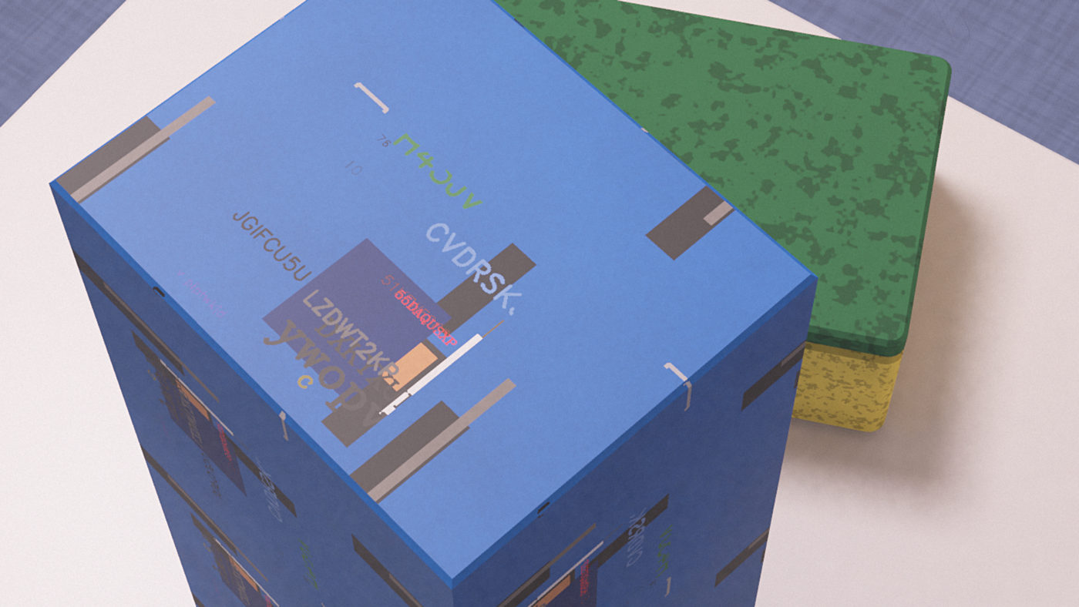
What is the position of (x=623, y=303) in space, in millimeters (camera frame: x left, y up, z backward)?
(-11, 0, -302)

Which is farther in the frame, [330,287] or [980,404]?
[980,404]

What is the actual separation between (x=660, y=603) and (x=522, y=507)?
0.07 metres

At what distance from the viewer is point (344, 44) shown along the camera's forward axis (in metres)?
0.32

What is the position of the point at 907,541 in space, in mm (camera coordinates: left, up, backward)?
(-76, -49, -468)

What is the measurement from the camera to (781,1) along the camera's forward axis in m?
1.64

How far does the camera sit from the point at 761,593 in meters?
0.46

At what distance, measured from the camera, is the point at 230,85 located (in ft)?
1.05

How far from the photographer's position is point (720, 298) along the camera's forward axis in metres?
0.30

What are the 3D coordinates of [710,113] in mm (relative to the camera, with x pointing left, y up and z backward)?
(-36, 40, -475)

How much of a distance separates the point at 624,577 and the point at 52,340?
20.3cm

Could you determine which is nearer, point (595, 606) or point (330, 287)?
point (330, 287)

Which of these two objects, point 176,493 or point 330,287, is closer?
point 330,287

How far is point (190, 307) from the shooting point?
302 mm

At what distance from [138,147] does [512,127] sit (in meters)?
0.05

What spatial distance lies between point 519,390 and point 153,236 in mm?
55

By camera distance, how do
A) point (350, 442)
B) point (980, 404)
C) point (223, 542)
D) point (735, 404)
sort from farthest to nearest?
point (980, 404), point (223, 542), point (735, 404), point (350, 442)

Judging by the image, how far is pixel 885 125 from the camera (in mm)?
473

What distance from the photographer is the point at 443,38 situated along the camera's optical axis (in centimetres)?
32.4

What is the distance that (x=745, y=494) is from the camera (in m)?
0.35

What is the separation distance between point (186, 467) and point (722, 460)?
9.0 cm

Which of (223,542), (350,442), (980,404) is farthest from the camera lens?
(980,404)

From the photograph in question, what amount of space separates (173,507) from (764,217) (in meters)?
0.14
